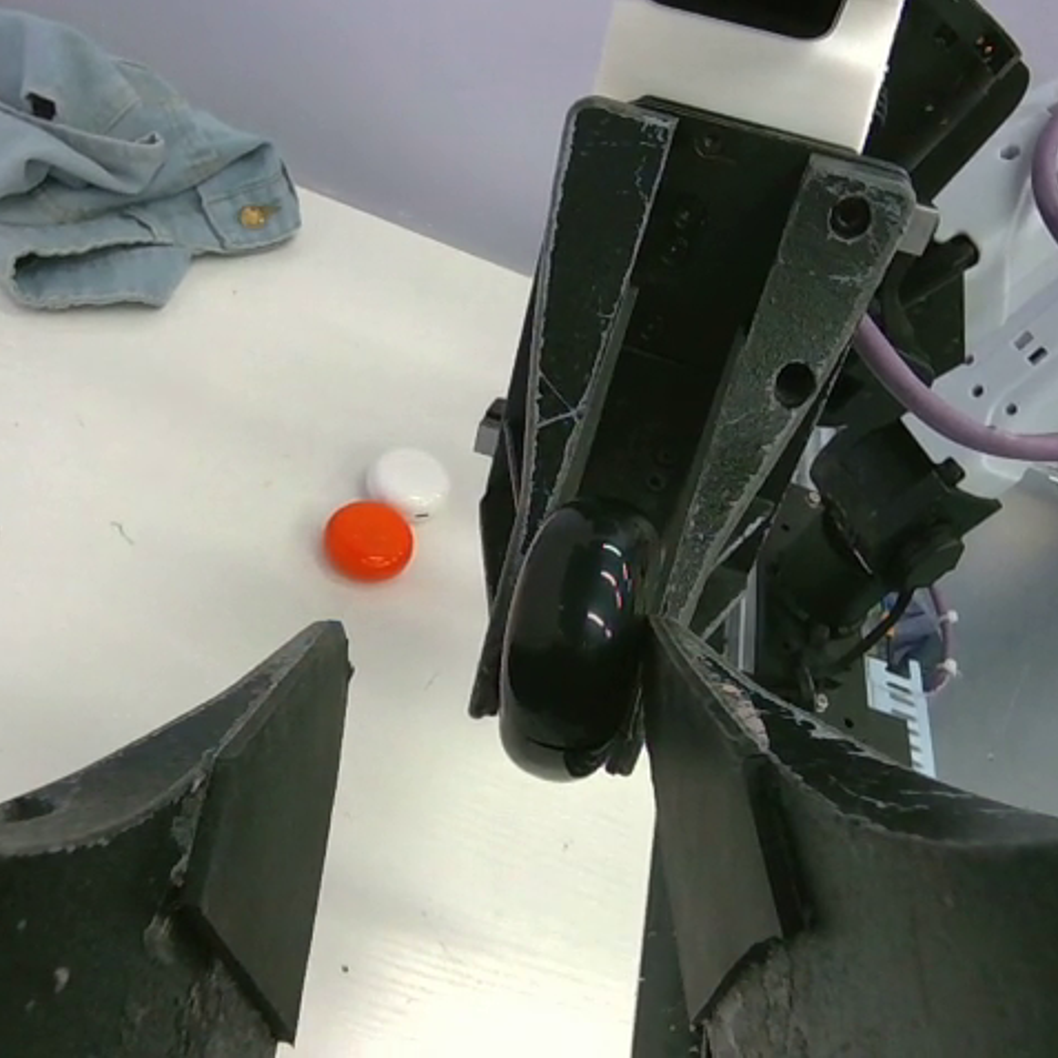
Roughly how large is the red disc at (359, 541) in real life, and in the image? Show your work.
Real size ≈ 4.8 cm
Endpoints: (324, 541), (413, 541)
Size in pixels = 413 - 324 = 89 px
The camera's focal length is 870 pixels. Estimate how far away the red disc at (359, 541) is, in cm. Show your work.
Distance = focal length * real size / size in pixels = 870 * 4.8 / 89 = 46.9 cm
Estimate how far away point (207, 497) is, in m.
0.476
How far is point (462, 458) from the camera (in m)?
0.555
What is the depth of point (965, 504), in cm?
43.3
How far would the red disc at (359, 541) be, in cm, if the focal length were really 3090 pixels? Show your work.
Distance = focal length * real size / size in pixels = 3090 * 4.8 / 89 = 166.7 cm
